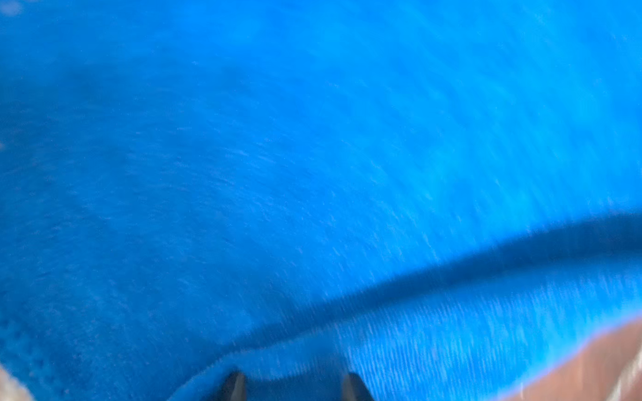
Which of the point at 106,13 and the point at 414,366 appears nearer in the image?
the point at 106,13

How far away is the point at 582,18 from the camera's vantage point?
0.371ft

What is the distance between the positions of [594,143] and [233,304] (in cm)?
13.7

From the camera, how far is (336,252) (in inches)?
3.96

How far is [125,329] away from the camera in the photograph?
86mm

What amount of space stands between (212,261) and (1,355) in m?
0.065

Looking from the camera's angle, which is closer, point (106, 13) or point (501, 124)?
point (106, 13)

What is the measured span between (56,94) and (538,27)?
0.478 feet

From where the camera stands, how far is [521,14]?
4.21 inches

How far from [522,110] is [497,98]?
1.1cm

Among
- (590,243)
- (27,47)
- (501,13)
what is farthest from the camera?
(590,243)

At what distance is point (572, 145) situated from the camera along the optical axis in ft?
0.394

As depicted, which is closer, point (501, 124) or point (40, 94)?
point (40, 94)

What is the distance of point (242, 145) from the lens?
0.301 ft

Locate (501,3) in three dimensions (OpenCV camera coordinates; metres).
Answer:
(0.055, -0.057, 0.105)

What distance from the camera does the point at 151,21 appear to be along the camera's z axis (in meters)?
0.082

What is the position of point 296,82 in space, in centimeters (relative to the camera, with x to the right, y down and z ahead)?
(-0.8, -3.2, 9.3)

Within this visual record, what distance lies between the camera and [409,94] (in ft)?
0.333

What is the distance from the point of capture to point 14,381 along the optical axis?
86 mm

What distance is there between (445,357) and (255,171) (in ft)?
0.293

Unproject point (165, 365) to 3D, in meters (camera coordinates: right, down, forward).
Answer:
(-0.048, 0.047, 0.090)

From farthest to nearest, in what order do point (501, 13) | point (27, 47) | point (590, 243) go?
1. point (590, 243)
2. point (501, 13)
3. point (27, 47)

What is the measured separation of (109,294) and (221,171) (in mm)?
47
